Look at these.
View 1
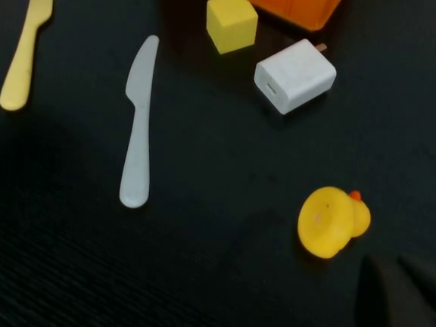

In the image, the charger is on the right.
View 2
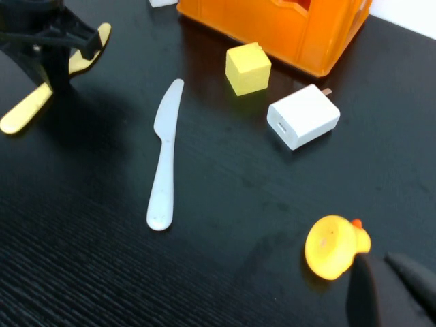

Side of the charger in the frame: right.
